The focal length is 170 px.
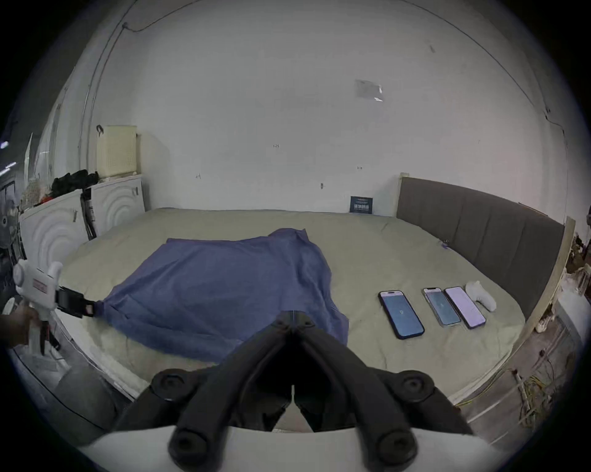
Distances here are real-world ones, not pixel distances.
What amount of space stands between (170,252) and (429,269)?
0.903m

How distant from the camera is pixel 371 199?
4.024ft

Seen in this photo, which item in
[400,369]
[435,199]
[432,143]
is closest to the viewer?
[400,369]

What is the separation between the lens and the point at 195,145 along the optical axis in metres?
1.119

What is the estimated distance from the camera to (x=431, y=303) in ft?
1.135

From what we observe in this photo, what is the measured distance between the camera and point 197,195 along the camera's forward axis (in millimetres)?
1264

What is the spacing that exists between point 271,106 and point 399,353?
1.425 metres

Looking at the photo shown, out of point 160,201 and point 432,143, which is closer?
point 432,143

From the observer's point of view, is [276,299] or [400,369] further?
[276,299]

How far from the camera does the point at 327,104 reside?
0.999m

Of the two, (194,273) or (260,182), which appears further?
(260,182)

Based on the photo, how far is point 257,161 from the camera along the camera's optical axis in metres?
1.165

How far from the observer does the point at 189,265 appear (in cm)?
47.0

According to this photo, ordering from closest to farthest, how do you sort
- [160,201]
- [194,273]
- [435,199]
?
[194,273], [435,199], [160,201]

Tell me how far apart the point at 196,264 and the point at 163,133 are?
1.439 m

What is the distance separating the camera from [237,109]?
102.0cm

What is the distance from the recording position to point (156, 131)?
1057mm

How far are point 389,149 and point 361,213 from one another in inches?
21.67

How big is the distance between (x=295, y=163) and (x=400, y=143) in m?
0.835

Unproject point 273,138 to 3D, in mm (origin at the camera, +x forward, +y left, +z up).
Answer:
(1103, 158, 691)

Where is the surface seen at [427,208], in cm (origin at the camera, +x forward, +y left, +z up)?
(78.2, -72.6, 15.6)

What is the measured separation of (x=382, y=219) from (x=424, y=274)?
0.654m

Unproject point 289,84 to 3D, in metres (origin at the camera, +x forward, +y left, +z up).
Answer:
(0.943, 0.044, 1.092)
